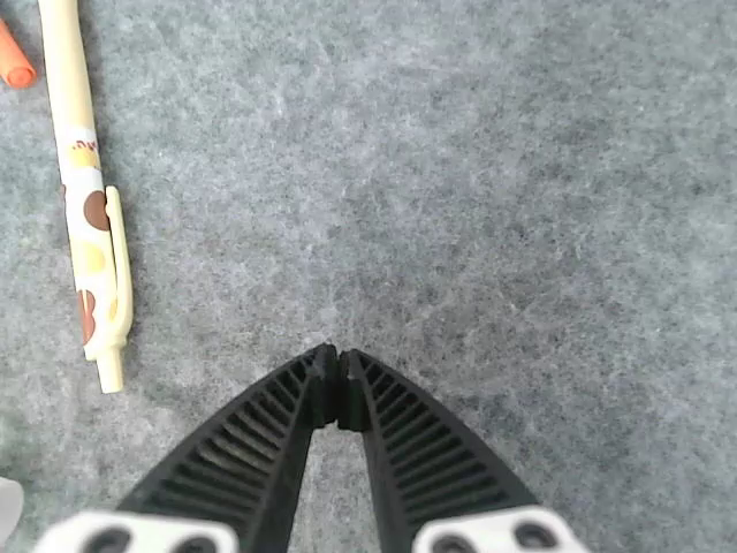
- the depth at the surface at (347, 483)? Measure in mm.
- 136 mm
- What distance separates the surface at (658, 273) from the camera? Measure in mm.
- 139 mm
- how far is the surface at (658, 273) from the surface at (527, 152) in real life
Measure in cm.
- 4.8 cm
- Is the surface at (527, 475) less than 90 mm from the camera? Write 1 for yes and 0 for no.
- 0
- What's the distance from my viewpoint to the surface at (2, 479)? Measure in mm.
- 137 mm
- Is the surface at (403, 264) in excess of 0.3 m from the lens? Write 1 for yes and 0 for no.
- 0
